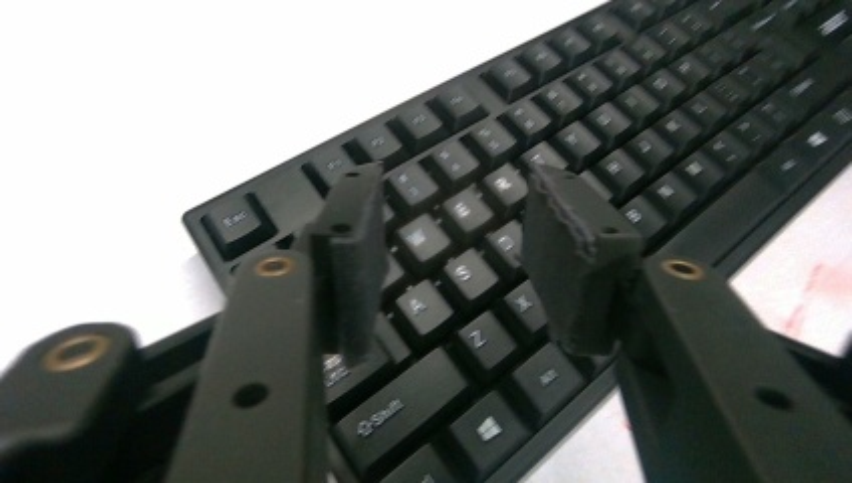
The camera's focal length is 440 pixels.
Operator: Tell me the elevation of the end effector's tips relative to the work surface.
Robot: I'd estimate 5.4cm.
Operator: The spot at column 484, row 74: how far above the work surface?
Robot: Its height is 1.8cm.
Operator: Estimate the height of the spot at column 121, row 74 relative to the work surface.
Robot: It's 0.0cm up.
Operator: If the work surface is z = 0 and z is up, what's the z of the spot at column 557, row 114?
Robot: It's 2.0cm up.
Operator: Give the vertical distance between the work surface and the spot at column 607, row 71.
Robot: Its height is 2.1cm.
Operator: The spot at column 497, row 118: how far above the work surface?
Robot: It's 1.8cm up.
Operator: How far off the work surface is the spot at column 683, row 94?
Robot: It's 2.0cm up.
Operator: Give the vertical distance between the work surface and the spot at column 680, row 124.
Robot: Its height is 2.1cm.
